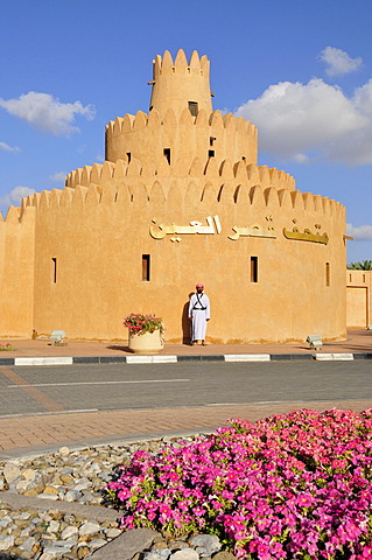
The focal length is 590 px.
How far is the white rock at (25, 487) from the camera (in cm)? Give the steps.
Opposite edges: (16, 485), (33, 485)
Actual span ≈ 13.7 cm
Span in pixels = 33 - 16 = 17 px
Depth = focal length * actual span / span in pixels = 590 * 13.7 / 17 = 475.5 cm
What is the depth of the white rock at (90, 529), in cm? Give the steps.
Opposite edges: (79, 529), (100, 529)
Actual span ≈ 13.8 cm
Span in pixels = 100 - 79 = 21 px
Depth = focal length * actual span / span in pixels = 590 * 13.8 / 21 = 387.7 cm
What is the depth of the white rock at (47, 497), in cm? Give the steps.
Opposite edges: (37, 495), (58, 498)
Actual span ≈ 16.3 cm
Span in pixels = sqrt((58 - 37)^2 + (498 - 495)^2) = 21 px
Depth = focal length * actual span / span in pixels = 590 * 16.3 / 21 = 458.0 cm
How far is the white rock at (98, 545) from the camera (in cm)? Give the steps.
Opposite edges: (90, 550), (106, 541)
Actual span ≈ 11.5 cm
Span in pixels = sqrt((106 - 90)^2 + (550 - 541)^2) = 18 px
Depth = focal length * actual span / span in pixels = 590 * 11.5 / 18 = 376.9 cm
